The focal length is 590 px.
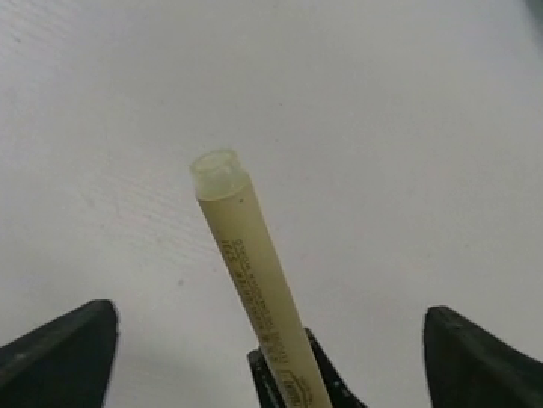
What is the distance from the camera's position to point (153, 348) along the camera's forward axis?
305 mm

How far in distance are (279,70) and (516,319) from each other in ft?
0.924

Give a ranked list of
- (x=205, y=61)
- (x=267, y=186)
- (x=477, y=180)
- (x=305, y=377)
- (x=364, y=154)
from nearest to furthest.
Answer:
(x=305, y=377), (x=205, y=61), (x=267, y=186), (x=364, y=154), (x=477, y=180)

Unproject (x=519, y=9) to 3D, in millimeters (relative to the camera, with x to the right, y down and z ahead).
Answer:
(174, -135, 417)

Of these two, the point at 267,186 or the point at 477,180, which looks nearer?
the point at 267,186

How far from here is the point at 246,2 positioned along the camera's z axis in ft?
1.025

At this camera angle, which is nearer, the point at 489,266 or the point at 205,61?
the point at 205,61

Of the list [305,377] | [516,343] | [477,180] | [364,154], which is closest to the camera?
[305,377]

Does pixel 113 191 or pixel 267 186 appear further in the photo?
pixel 267 186

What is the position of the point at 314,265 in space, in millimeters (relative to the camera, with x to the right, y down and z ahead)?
(26, 37, 352)

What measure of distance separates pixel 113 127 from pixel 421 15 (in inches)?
8.12

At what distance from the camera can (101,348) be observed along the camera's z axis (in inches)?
5.48

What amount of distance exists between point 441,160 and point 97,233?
0.229 metres

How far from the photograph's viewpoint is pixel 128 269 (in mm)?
295

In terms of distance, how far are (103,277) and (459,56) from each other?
26.6 centimetres

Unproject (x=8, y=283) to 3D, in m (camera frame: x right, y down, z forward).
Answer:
(-0.119, 0.036, 0.267)

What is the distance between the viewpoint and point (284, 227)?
1.111 feet

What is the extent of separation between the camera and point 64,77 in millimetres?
271

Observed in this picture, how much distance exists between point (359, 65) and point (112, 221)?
17.0cm

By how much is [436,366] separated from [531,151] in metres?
0.353

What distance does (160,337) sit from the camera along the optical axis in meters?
0.307

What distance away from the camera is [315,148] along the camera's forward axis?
0.343 meters

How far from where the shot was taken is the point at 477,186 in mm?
415
